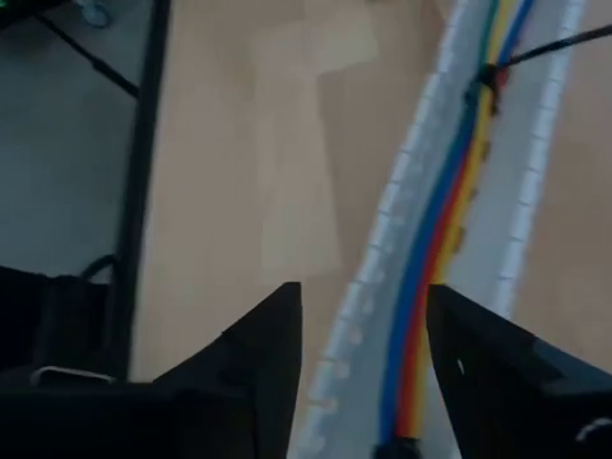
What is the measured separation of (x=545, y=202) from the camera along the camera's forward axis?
18.3cm

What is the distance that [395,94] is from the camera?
23.9 cm

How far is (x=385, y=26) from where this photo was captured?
10.48 inches

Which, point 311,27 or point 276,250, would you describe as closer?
point 276,250

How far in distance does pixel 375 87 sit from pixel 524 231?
0.122m

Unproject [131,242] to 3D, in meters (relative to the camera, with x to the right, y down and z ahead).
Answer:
(-0.108, 0.008, 0.261)

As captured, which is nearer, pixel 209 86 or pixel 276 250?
pixel 276 250

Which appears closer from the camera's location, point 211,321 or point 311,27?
point 211,321

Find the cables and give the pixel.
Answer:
(444, 217)

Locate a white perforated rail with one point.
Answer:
(374, 256)

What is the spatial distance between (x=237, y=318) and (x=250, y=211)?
61mm

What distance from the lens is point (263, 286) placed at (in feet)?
0.708

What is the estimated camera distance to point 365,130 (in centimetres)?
23.5

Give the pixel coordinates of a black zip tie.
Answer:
[488, 79]

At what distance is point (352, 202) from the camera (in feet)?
0.713

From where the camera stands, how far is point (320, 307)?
0.200 meters

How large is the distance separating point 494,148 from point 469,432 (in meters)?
0.161

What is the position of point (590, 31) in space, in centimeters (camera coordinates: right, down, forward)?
(15.0, -10.4, 21.1)

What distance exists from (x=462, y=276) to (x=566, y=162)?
7.2 centimetres

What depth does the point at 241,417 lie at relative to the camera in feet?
0.184
